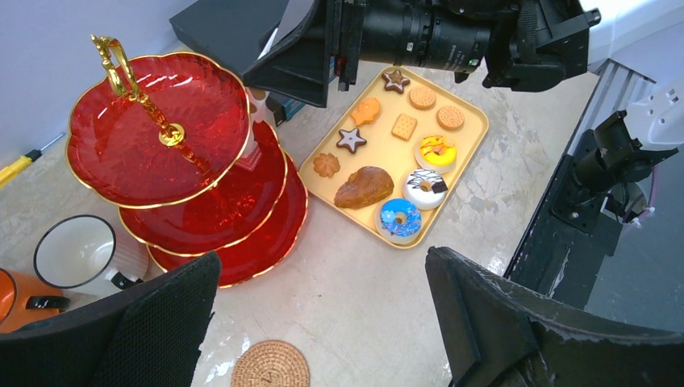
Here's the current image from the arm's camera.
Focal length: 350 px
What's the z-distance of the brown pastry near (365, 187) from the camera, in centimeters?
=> Along the camera's viewing axis, the brown pastry near (365, 187) is 53.5 cm out.
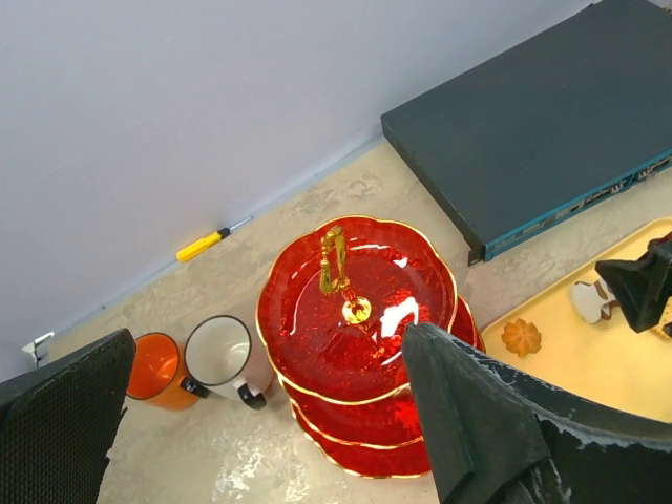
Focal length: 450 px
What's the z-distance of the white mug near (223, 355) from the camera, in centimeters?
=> Along the camera's viewing axis, the white mug near (223, 355) is 57.4 cm out.
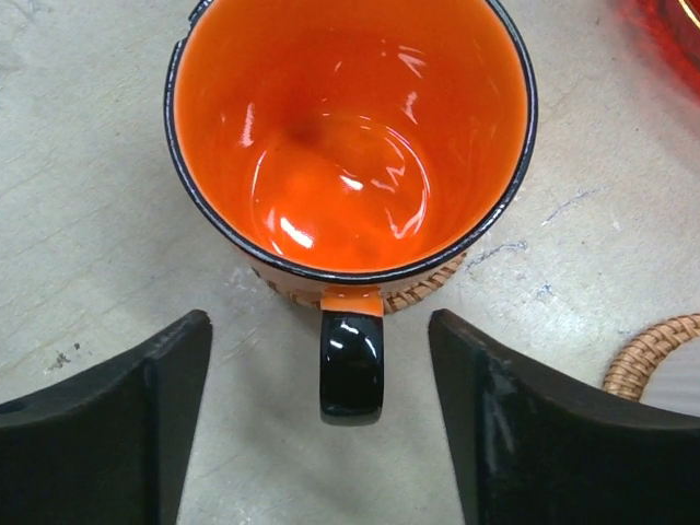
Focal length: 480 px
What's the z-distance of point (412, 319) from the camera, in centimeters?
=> Along the camera's viewing axis, point (412, 319) is 19.4 cm out.
